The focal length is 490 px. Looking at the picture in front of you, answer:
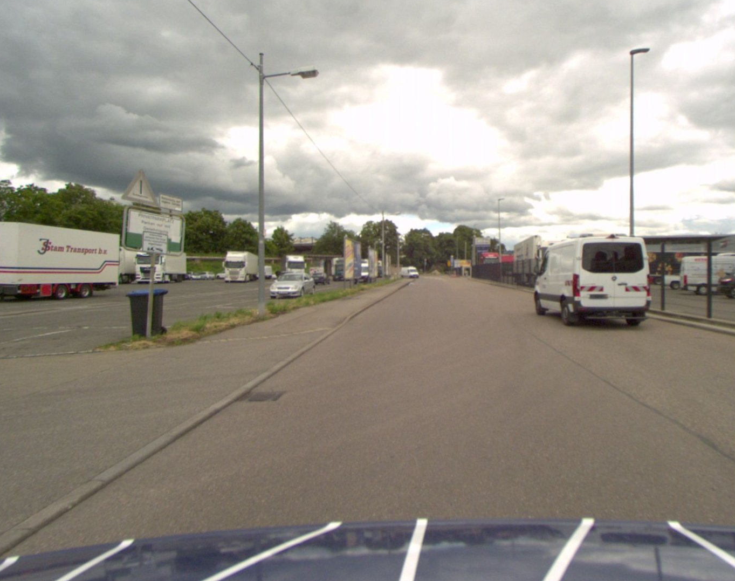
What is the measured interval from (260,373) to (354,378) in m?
1.66

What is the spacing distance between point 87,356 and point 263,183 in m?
7.35

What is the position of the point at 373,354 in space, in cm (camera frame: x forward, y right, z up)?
(1016, 23, -130)

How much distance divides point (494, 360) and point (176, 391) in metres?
5.20

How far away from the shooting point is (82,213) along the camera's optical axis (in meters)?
83.6

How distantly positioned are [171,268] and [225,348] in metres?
53.0

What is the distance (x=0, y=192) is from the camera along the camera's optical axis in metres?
85.6

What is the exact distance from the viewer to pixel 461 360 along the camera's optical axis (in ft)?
29.0

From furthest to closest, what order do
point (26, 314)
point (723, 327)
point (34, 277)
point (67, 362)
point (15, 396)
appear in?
1. point (34, 277)
2. point (26, 314)
3. point (723, 327)
4. point (67, 362)
5. point (15, 396)

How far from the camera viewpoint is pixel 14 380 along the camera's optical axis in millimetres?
8088

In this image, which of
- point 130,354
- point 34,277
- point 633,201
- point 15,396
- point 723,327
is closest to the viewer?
point 15,396

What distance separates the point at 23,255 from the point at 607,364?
2832 centimetres

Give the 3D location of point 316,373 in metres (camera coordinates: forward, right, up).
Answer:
(8.60, -0.79, -1.41)

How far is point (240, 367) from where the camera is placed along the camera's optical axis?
29.4 feet

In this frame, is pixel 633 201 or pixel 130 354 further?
pixel 633 201

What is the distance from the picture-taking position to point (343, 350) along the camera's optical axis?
35.4 ft

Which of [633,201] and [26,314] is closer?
[633,201]

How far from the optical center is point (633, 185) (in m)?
16.9

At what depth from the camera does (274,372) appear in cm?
865

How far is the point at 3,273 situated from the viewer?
2664 cm

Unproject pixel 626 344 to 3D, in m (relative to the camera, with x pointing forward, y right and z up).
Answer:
(9.81, 5.54, -1.15)

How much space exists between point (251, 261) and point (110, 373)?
60.5 m

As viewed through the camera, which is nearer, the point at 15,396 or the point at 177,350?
the point at 15,396
